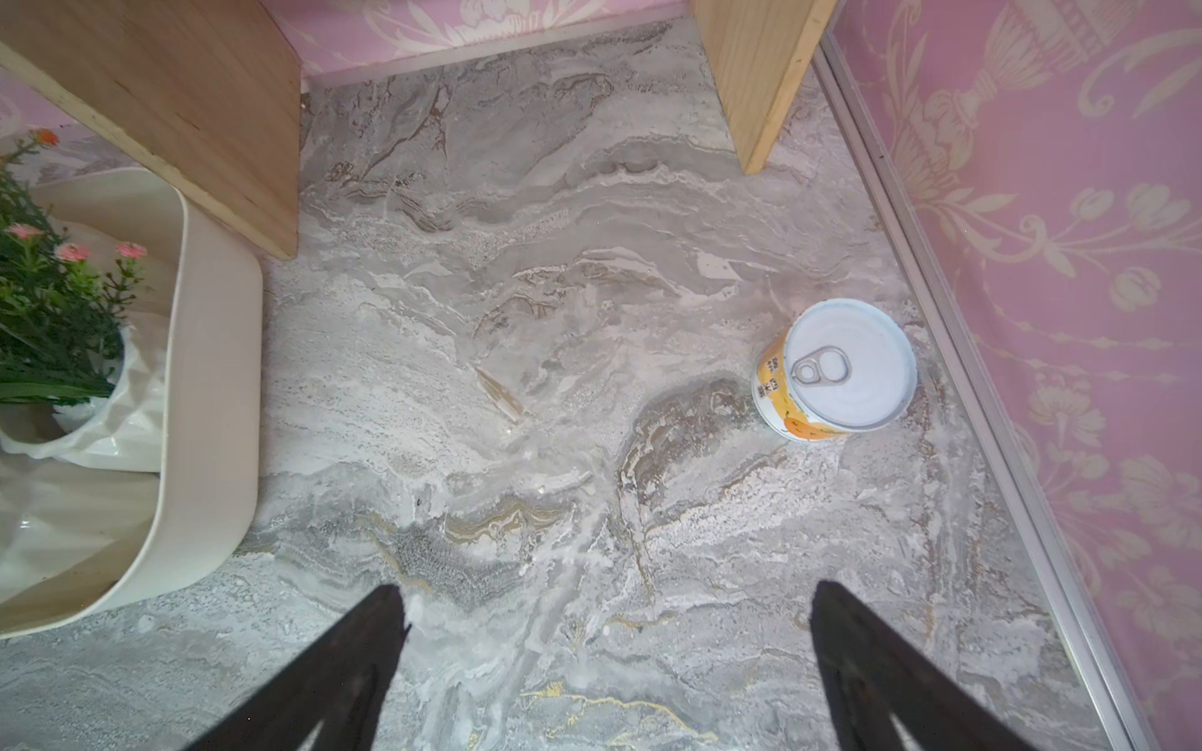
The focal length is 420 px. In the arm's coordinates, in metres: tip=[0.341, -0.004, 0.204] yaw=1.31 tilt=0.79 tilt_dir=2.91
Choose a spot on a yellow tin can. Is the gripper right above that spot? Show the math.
Yellow tin can: pixel (839, 373)
Going straight down, the gripper lands at: (610, 552)
Gap right in the image ≈ 0.132 m
Gap up in the image ≈ 0.095 m
Image right, in the arm's axes = (cos(yaw), sin(yaw)) = (cos(1.31), sin(1.31)) = (0.258, 0.966)
Image up, in the arm's axes = (-sin(yaw), cos(yaw)) = (-0.966, 0.258)
Move = gap right × image right + gap up × image up = 0.132 × (0.258, 0.966) + 0.095 × (-0.966, 0.258) = (-0.058, 0.152) m
Target = tip + move = (0.341, -0.004) + (-0.058, 0.152) = (0.283, 0.148) m
Length of the move = √((-0.058)² + 0.152²) = 0.163 m
Lined up (within 0.02 m)? 0.163 ≥ 0.02, so no
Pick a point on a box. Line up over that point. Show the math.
Box: pixel (209, 363)
Going straight down, the gripper lands at: (610, 552)
Gap right in the image ≈ -0.250 m
Gap up in the image ≈ 0.101 m
Image right, in the arm's axes = (cos(yaw), sin(yaw)) = (cos(1.31), sin(1.31)) = (0.258, 0.966)
Image up, in the arm's axes = (-sin(yaw), cos(yaw)) = (-0.966, 0.258)
Move = gap right × image right + gap up × image up = -0.250 × (0.258, 0.966) + 0.101 × (-0.966, 0.258) = (-0.162, -0.215) m
Target = tip + move = (0.341, -0.004) + (-0.162, -0.215) = (0.179, -0.219) m
Length of the move = √((-0.162)² + (-0.215)²) = 0.269 m
Already lined up (within 0.02 m)? 0.269 ≥ 0.02, so no
